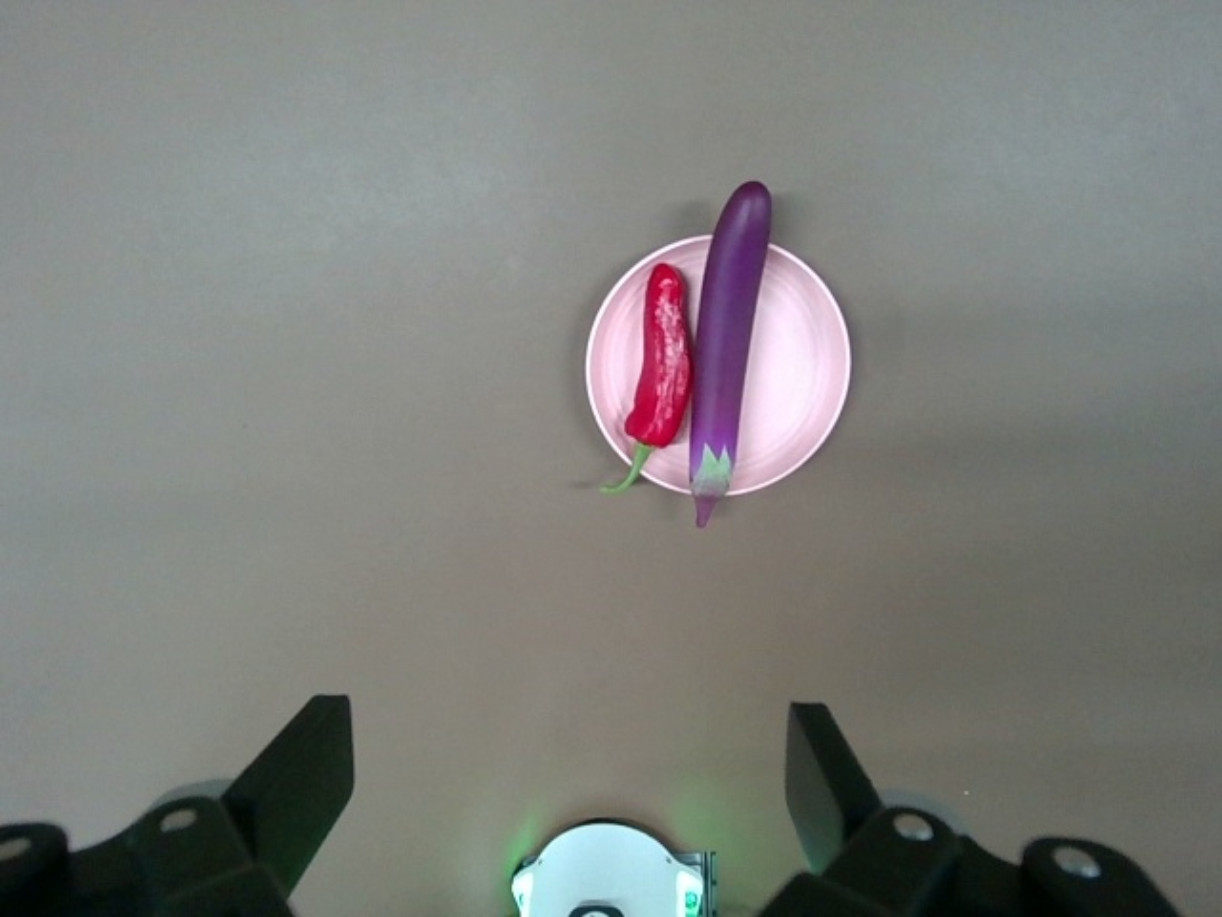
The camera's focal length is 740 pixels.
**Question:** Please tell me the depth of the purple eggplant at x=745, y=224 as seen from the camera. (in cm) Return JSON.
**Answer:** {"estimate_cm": 49}

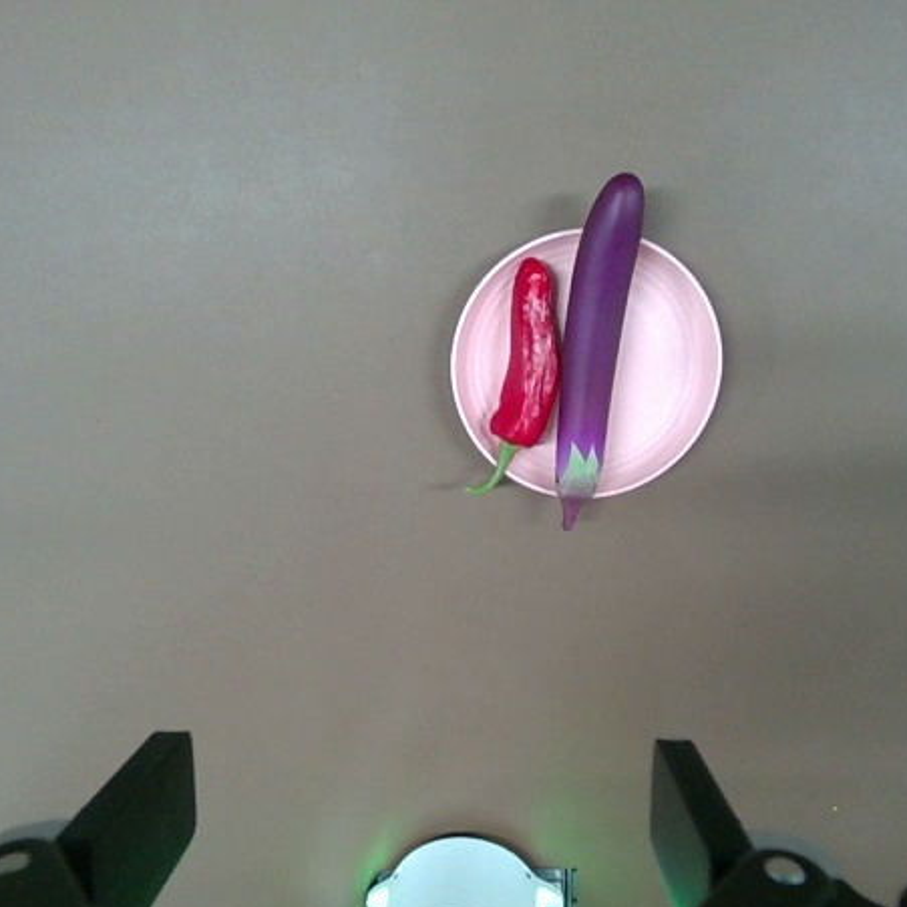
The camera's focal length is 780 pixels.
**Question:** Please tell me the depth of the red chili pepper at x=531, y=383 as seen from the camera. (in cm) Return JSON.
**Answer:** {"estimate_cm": 56}

